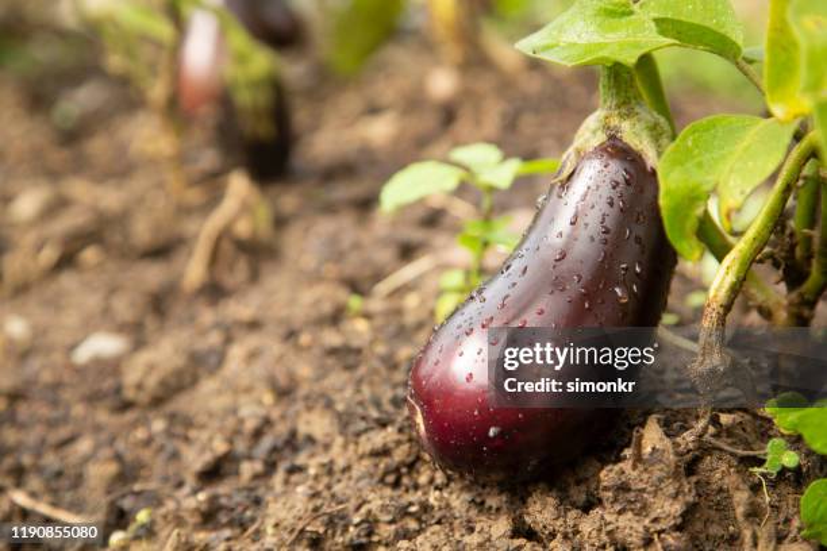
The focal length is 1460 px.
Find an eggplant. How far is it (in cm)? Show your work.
Location: (553, 291)
Edges: (445, 466), (647, 164)
Size in pixels = √((647 − 445)² + (466 − 164)²) = 363 px
True size ≈ 15.2 cm
Depth = focal length × true size / size in pixels = 1460 × 15.2 / 363 = 61.1 cm
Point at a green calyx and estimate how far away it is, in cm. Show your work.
Location: (619, 122)
Edges: (557, 174), (643, 101)
Size in pixels = √((643 − 557)² + (174 − 101)²) = 113 px
True size ≈ 4.8 cm
Depth = focal length × true size / size in pixels = 1460 × 4.8 / 113 = 62.0 cm
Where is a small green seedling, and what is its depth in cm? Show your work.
Location: (473, 230)
Edges: (443, 319), (477, 143)
Size in pixels = √((477 − 443)² + (319 − 143)²) = 179 px
True size ≈ 8.9 cm
Depth = focal length × true size / size in pixels = 1460 × 8.9 / 179 = 72.6 cm
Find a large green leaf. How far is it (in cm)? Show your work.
Location: (715, 169)
Edges: (664, 224), (766, 119)
Size in pixels = √((766 − 664)² + (224 − 119)²) = 146 px
True size ≈ 5.7 cm
Depth = focal length × true size / size in pixels = 1460 × 5.7 / 146 = 57.0 cm
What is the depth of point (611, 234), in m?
0.603
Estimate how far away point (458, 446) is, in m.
0.610
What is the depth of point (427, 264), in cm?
90.7
